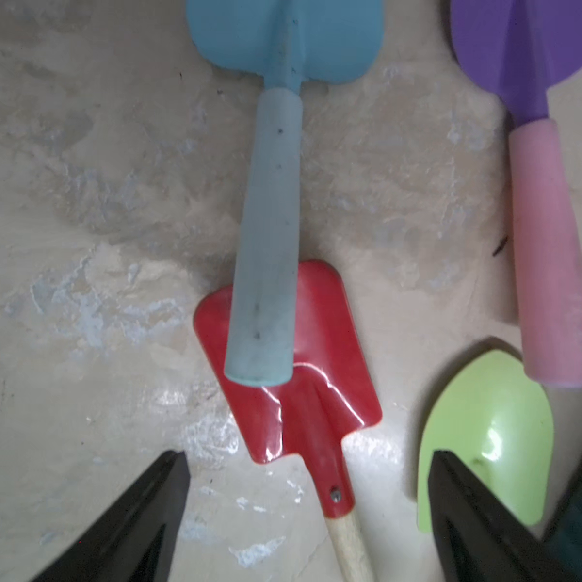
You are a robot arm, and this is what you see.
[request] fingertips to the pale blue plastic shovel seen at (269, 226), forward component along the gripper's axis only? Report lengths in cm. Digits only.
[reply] 4.6
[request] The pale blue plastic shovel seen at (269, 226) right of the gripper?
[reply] No
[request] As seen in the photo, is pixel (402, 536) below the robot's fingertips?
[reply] Yes
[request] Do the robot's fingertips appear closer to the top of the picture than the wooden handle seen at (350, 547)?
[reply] Yes
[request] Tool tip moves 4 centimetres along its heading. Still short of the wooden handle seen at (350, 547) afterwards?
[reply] No
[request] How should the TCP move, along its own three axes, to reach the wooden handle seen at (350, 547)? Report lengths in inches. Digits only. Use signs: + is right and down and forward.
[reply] [+0.8, +3.4, +0.9]
